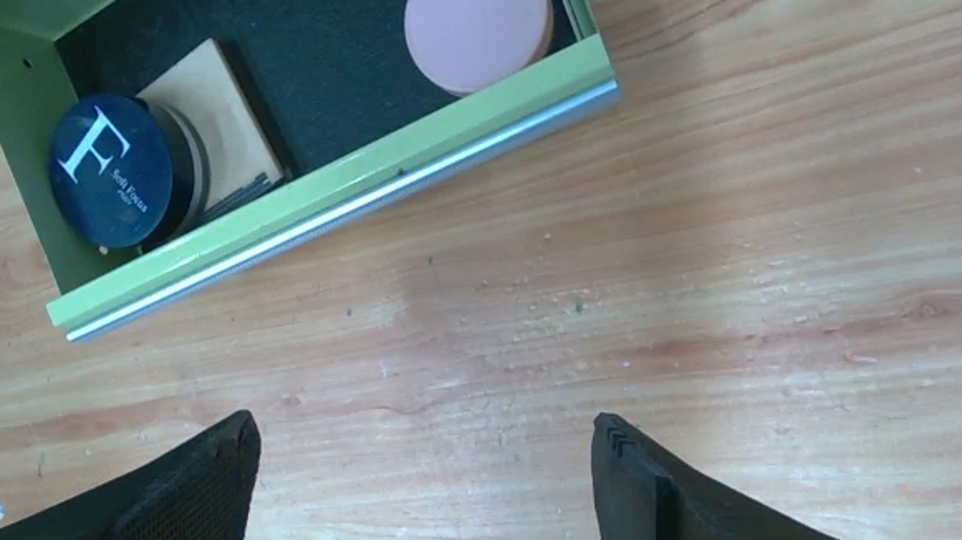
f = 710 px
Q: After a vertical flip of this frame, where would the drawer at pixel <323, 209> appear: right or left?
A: Left.
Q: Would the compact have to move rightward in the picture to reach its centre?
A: Yes.
